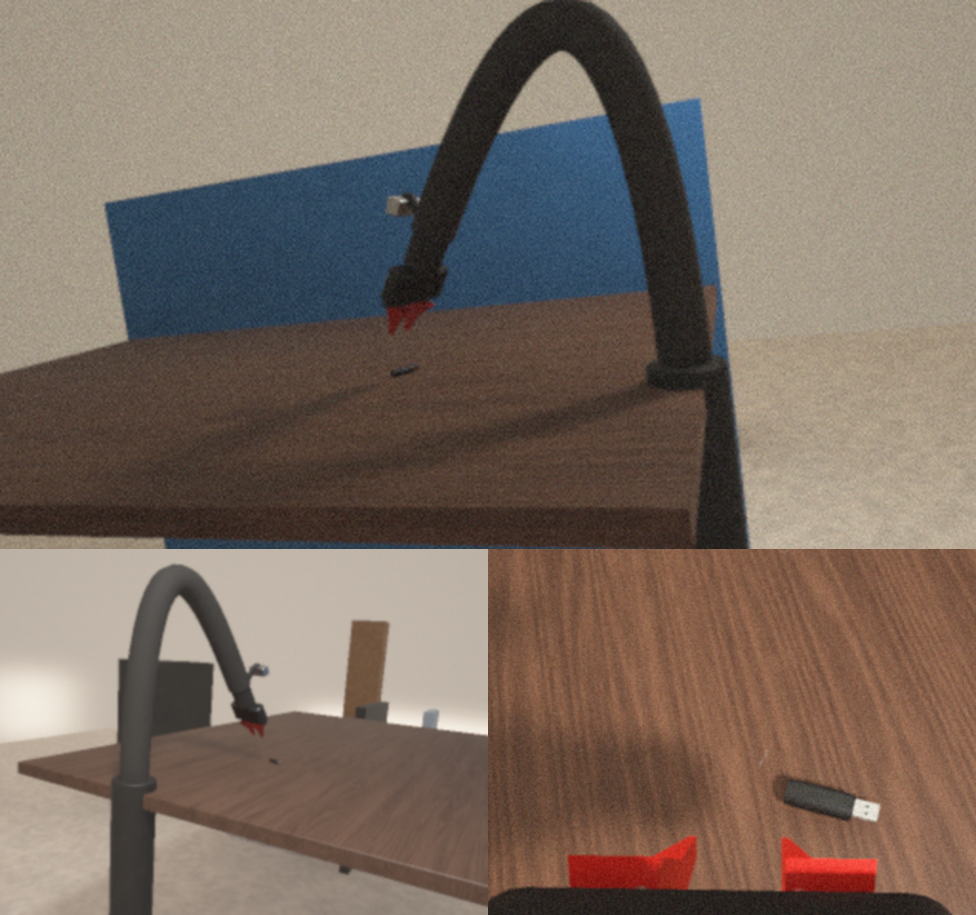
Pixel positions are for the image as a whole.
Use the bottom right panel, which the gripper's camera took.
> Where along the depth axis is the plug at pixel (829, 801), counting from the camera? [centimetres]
22cm
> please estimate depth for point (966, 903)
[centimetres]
20cm
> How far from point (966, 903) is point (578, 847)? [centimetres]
18cm
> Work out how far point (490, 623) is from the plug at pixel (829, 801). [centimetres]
23cm
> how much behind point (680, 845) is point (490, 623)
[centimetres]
15cm
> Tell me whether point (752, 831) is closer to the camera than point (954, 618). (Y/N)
Y
